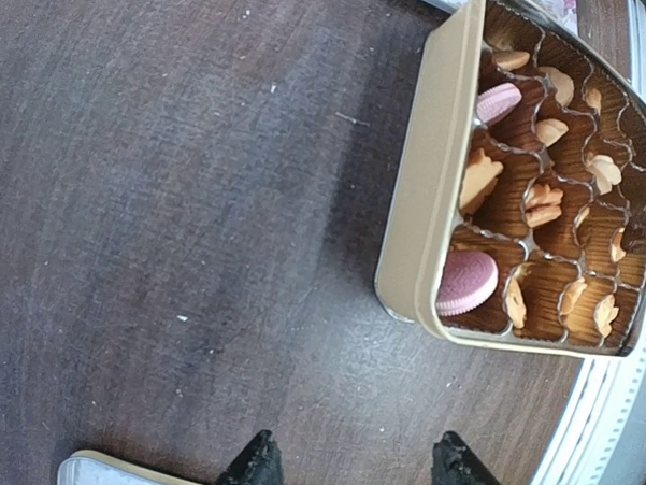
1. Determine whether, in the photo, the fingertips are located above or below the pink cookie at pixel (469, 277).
below
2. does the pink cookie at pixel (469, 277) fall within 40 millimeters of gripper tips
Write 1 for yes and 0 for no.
0
